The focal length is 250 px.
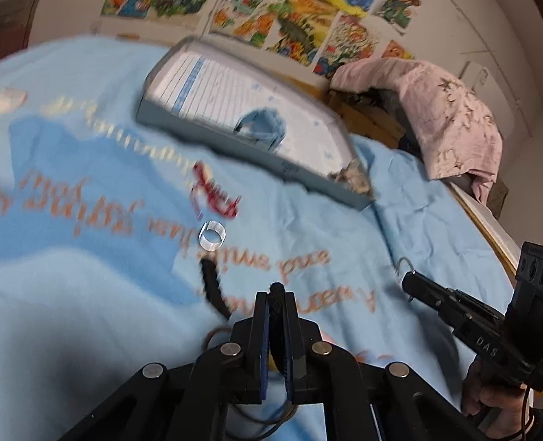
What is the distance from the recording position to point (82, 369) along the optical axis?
7.1cm

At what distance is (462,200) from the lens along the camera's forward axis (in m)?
0.552

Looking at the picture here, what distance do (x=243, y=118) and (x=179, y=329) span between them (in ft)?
0.788

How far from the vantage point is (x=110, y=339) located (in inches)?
3.49

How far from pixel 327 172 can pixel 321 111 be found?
0.624 ft

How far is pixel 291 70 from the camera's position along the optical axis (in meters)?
1.075

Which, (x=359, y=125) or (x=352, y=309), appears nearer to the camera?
(x=352, y=309)

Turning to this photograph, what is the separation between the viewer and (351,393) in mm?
49

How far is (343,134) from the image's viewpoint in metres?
0.480

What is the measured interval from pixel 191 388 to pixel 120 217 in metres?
0.122

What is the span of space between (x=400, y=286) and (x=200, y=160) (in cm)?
24.0

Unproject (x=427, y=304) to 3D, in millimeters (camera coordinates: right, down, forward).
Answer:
(133, 69, 175)

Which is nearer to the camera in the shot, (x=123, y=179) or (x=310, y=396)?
(x=310, y=396)

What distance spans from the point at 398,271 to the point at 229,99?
0.324 metres

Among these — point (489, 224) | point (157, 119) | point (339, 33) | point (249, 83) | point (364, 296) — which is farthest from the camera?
point (339, 33)

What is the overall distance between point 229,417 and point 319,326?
0.088 m

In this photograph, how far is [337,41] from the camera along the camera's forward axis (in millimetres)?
984

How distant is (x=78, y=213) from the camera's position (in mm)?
114

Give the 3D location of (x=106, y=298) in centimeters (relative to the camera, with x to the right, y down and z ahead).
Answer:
(-8.2, 3.7, 10.0)

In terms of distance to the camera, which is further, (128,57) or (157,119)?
(128,57)

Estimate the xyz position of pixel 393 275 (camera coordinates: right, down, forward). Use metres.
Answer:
(0.126, 0.055, 0.234)

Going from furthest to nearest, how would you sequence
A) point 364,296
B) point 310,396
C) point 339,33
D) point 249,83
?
point 339,33 > point 249,83 > point 364,296 > point 310,396

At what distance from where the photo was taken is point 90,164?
5.89 inches
